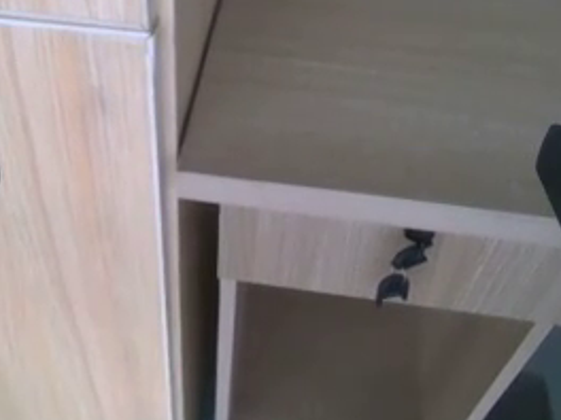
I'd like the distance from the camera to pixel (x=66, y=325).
69.8 cm

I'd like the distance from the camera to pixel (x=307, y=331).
102.9 cm

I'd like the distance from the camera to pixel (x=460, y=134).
53.0 cm

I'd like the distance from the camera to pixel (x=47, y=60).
43.2 cm

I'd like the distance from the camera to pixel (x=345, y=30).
59.5 cm

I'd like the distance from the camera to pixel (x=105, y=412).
84.9 cm

